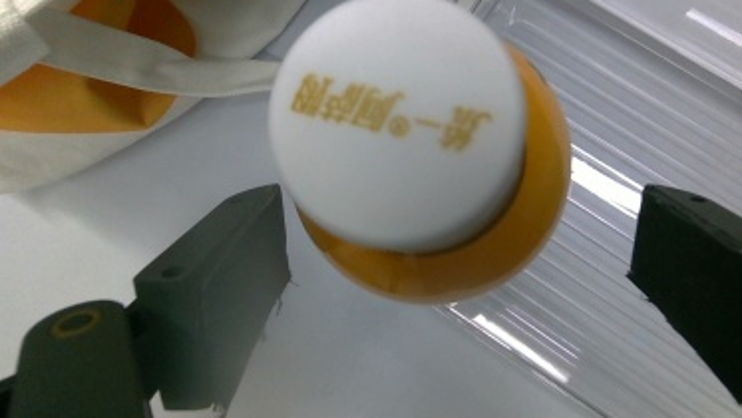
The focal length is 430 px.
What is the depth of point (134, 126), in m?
0.205
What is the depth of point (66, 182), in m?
0.240
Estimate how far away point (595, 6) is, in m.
0.219
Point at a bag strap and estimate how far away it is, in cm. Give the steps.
Pixel: (98, 52)
Endpoints: (144, 88), (154, 43)
Size in the image = sqrt((154 - 144)^2 + (88 - 43)^2) = 46 px
True size ≈ 2.2 cm
Depth = focal length * true size / size in the image = 430 * 2.2 / 46 = 20.6 cm
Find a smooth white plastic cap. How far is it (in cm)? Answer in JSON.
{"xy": [398, 114], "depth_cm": 6.8}
